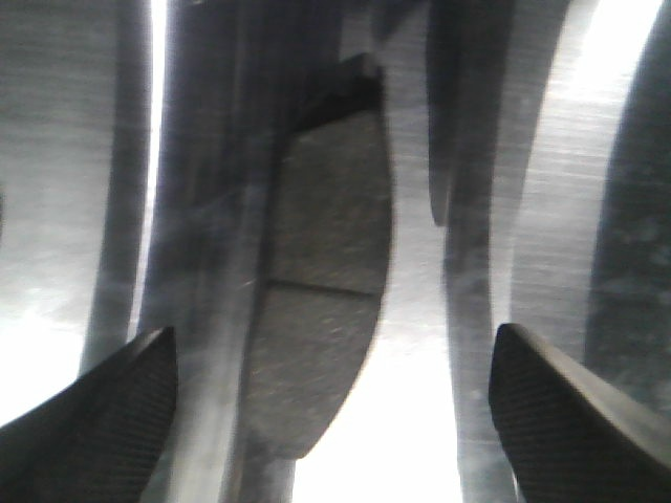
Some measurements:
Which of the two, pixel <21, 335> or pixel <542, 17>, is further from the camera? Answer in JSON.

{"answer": "pixel <21, 335>"}

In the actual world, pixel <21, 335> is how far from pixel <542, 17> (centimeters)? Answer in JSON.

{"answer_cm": 18.8}

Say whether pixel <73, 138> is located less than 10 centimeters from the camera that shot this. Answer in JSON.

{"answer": false}

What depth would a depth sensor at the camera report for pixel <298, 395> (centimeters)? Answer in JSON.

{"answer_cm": 15.9}

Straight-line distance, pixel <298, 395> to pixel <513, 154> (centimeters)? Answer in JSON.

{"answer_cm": 9.9}

